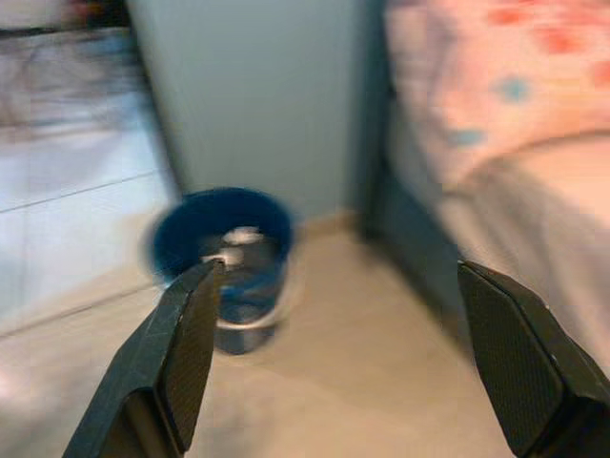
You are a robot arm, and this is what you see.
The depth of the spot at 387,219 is 88.7 centimetres.
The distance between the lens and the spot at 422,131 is 57.2 centimetres.
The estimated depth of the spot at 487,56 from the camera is 50.8 centimetres.
